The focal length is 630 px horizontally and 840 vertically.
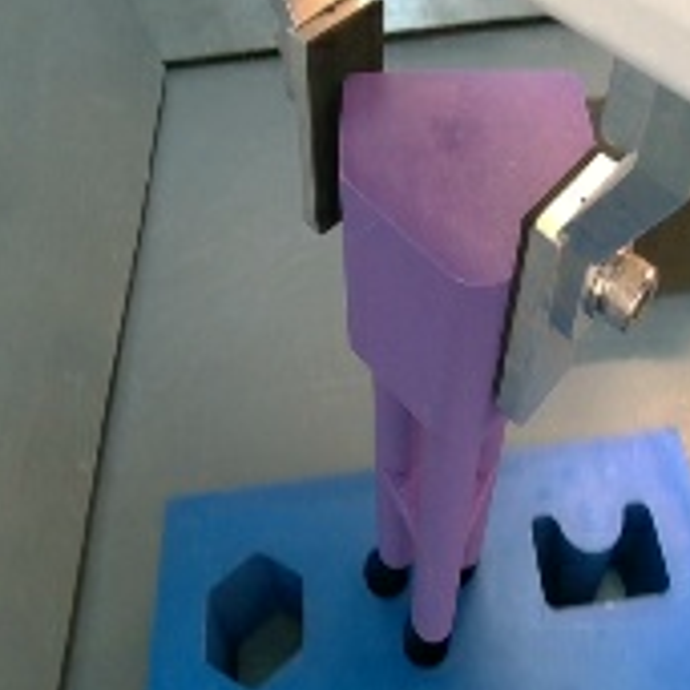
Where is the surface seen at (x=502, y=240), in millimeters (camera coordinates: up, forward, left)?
(17, 135, -34)

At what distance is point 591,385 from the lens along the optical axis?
34.5cm

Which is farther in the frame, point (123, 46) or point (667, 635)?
point (123, 46)

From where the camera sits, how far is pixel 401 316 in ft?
0.511

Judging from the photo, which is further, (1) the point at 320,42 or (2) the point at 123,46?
(2) the point at 123,46

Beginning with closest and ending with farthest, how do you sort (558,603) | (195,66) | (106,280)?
(558,603), (106,280), (195,66)

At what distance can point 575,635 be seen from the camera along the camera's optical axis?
0.230 meters

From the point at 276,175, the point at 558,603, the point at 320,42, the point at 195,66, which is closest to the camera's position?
the point at 320,42

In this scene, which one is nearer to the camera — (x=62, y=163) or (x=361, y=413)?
(x=361, y=413)

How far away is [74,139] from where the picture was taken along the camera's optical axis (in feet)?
1.369

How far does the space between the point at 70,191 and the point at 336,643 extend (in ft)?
0.906

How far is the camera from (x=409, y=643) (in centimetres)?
24.3

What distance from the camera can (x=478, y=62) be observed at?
50.2 cm

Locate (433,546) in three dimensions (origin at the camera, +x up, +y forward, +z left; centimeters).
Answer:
(-4.8, 19.5, -2.8)

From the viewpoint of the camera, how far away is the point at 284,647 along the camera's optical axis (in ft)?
0.944

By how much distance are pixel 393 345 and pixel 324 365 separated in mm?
208

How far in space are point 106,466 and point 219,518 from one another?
11.2cm

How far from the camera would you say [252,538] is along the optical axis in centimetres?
26.6

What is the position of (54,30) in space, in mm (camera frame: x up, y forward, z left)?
(152, 432, 187)

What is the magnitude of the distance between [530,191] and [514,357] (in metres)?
0.027

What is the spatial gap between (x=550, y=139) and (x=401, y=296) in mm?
43

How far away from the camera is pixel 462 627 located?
0.237m

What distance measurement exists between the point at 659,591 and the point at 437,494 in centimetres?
12.6
